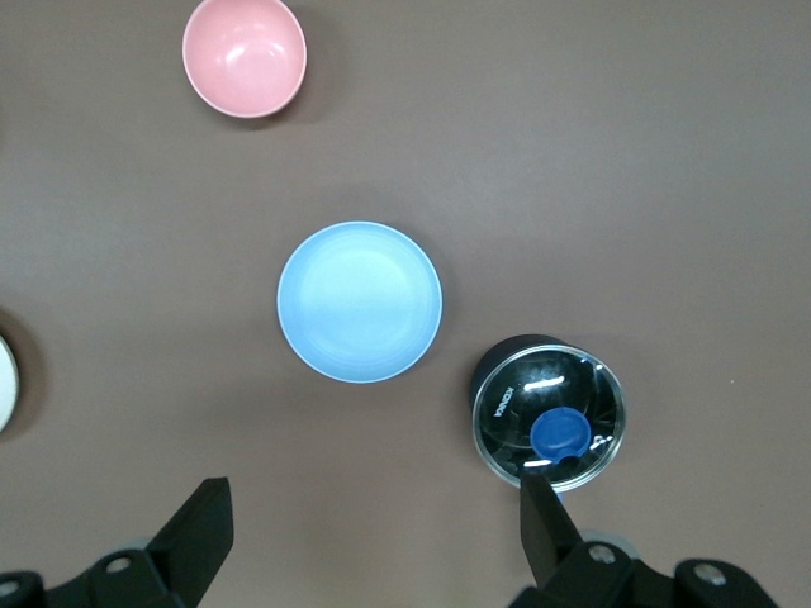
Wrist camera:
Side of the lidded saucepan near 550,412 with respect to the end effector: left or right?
Right
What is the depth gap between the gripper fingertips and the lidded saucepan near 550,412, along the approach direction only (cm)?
33.5 cm
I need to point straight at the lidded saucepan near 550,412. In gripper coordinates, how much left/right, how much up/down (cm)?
Right by 16.1 cm and down by 9.0 cm
